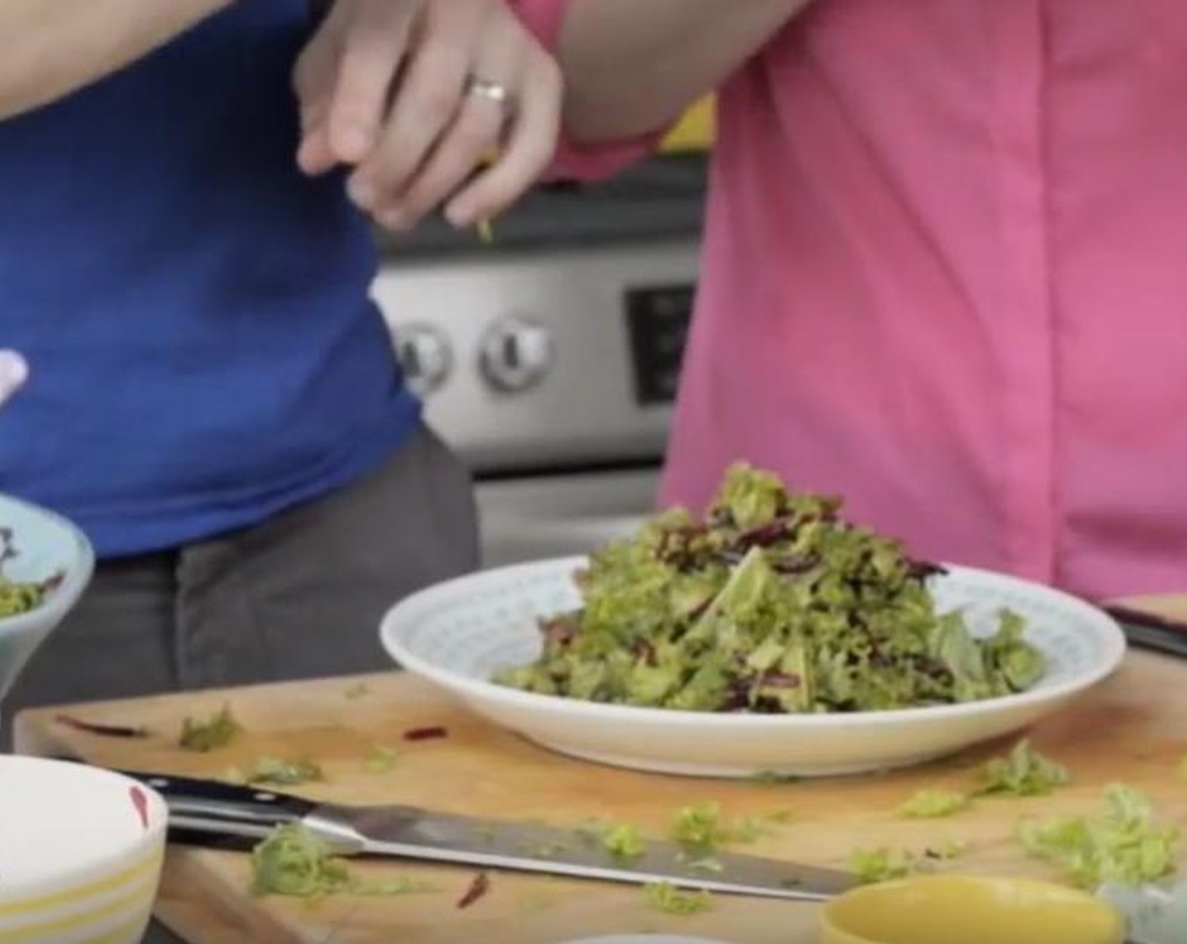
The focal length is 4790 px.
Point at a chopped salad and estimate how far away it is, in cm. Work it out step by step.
Pixel: (767, 616)
Endpoints: (544, 621), (1023, 626)
Size in pixels = sqrt((1023 - 544)^2 + (626 - 621)^2) = 479 px
True size: about 19.8 cm
Depth = focal length * true size / size in pixels = 4790 * 19.8 / 479 = 198.0 cm
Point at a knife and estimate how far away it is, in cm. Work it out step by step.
Pixel: (470, 842)
Endpoints: (131, 777), (850, 883)
Size in pixels = sqrt((850 - 131)^2 + (883 - 777)^2) = 727 px
True size: about 27.4 cm
Depth = focal length * true size / size in pixels = 4790 * 27.4 / 727 = 180.5 cm
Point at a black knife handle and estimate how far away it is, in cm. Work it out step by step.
Pixel: (223, 807)
Endpoints: (121, 771), (304, 818)
Size in pixels = sqrt((304 - 121)^2 + (818 - 771)^2) = 189 px
True size: about 7.2 cm
Depth = focal length * true size / size in pixels = 4790 * 7.2 / 189 = 182.5 cm
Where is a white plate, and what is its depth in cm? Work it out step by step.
Pixel: (732, 742)
Endpoints: (387, 647), (1111, 671)
Size in pixels = sqrt((1111 - 387)^2 + (671 - 647)^2) = 724 px
True size: about 29.3 cm
Depth = focal length * true size / size in pixels = 4790 * 29.3 / 724 = 193.8 cm
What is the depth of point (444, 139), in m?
2.09
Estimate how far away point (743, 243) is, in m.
2.50
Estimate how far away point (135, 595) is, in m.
2.25
